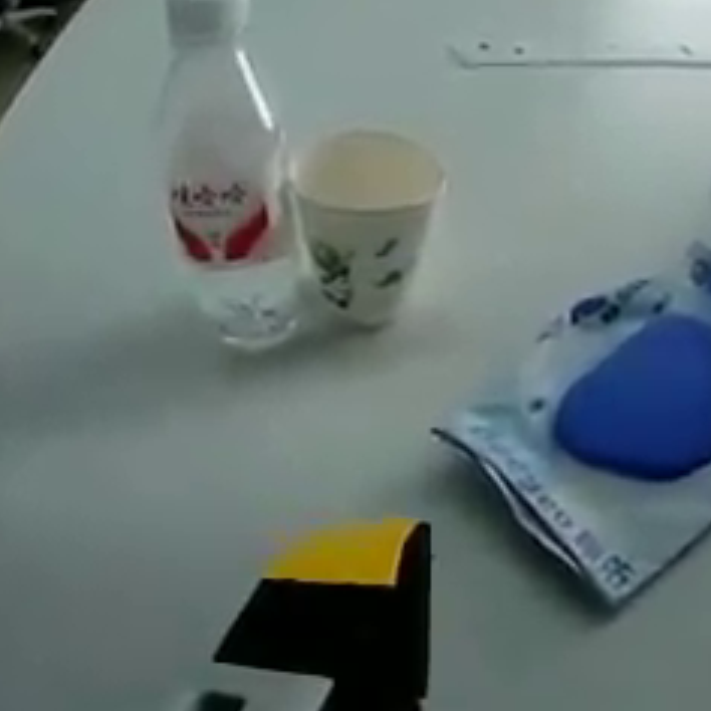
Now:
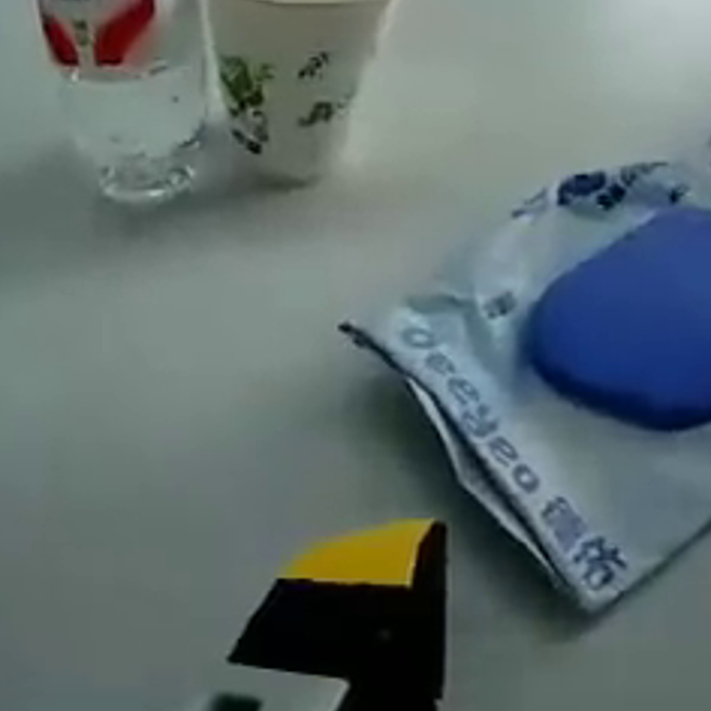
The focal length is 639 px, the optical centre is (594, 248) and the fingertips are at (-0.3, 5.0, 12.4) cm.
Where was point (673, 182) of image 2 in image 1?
[658, 294]
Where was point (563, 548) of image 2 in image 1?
[590, 563]
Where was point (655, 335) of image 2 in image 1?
[648, 415]
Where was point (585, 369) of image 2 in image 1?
[599, 443]
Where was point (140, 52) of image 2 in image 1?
[258, 250]
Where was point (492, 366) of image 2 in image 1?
[534, 448]
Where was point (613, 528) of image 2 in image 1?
[624, 548]
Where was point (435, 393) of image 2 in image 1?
[498, 468]
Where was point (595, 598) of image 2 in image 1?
[615, 594]
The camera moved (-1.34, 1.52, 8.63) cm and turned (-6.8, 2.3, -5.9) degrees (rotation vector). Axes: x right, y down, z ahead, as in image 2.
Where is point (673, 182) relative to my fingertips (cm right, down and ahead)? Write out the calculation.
In image 1: (658, 294)
Lens distortion: small
Corrected for the turn = (658, 294) rotated by (6.8, -2.3, 5.9) degrees = (631, 223)
Shift in x = 631 - 673 = -42 px
Pixels from centre = 631 - 594 = 37 px
Depth = (focal length * move right - pixels from centre * move ahead) / shift = (639 * (-1.34) - 37 * 8.63) / (-42) = (-856.26 - 319.31) / (-42) = -1175.57 / (-42) = 28.0 cm
Right of the camera = (x - centre x) * depth / focal length = (673 - 594) * 28.0 / 639 = 3.5 cm
Down from the camera = (y - centre y) * depth / focal length = (182 - 248) * 28.0 / 639 = -2.9 cm
From the fingertips = (right, down, depth) - fingertips = (3.5, -2.9, 28.0) - (-0.3, 5.0, 12.4) = (3.8, -7.9, 15.6) cm
Between the fingers? no
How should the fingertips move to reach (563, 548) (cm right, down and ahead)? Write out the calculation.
In image 1: (590, 563)
Lens distortion: too large to triangulate
Depth by eye: about 14.9 cm
Right of the camera: about -0.8 cm
Down from the camera: about 7.6 cm
From the fingertips = (right, down, depth) - fingertips = (-0.8, 7.6, 14.9) - (-0.3, 5.0, 12.4) = (-0.5, 2.6, 2.5) cm
Between the fingers? no
